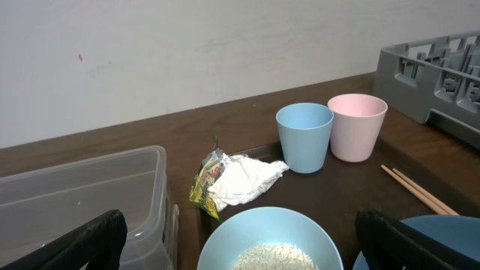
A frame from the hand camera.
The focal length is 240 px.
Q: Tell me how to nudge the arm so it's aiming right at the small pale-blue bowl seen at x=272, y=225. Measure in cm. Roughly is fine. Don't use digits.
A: three centimetres right; twelve centimetres down
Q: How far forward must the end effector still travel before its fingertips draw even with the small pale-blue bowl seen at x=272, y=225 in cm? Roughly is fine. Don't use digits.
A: eleven centimetres
